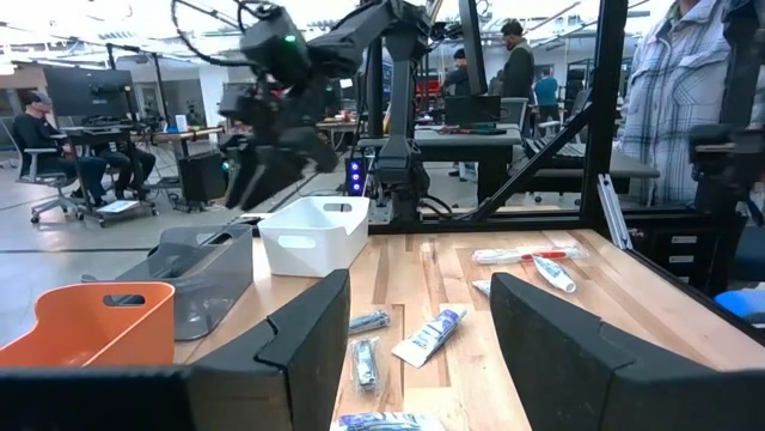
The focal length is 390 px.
Input: How much reach is still needed along the approach axis to get level with the orange bin @ <89, 333>?
Output: 22.6 cm
Input: Determine the lateral and vertical displacement of the end effector required to align it with the orange bin @ <89, 333> in the tool frame.
Output: left: 31.1 cm, down: 18.4 cm
